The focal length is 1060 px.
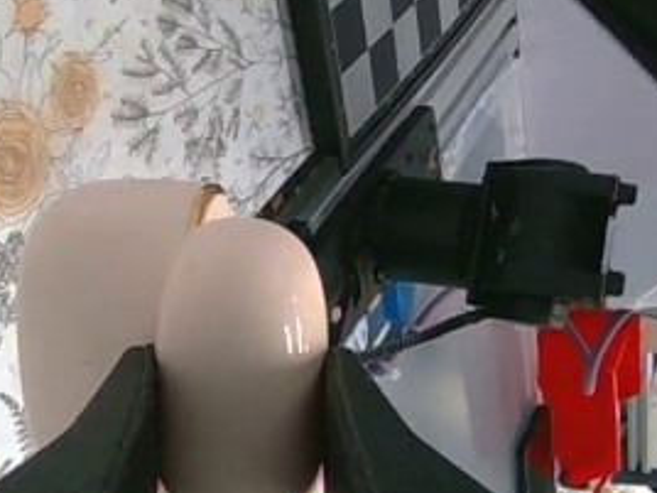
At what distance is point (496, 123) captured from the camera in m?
0.848

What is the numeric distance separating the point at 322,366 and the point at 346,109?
43.1cm

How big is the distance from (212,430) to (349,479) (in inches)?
1.35

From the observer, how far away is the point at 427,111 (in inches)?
26.67

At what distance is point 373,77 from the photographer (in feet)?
1.922

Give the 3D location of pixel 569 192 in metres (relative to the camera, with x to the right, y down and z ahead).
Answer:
(0.125, -0.029, 0.560)

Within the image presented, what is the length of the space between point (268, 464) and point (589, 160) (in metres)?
0.829

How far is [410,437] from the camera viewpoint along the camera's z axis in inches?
4.31

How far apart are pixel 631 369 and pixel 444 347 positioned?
0.379 m

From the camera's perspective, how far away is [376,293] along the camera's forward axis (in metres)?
0.642

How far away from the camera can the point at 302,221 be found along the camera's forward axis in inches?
21.78

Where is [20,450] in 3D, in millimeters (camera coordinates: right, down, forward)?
(-115, 75, 386)

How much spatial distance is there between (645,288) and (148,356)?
1.455ft

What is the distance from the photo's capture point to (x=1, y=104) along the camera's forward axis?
0.357 m

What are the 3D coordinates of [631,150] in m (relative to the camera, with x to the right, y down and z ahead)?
(0.253, -0.081, 0.902)

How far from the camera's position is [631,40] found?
0.725ft

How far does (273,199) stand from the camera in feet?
1.777
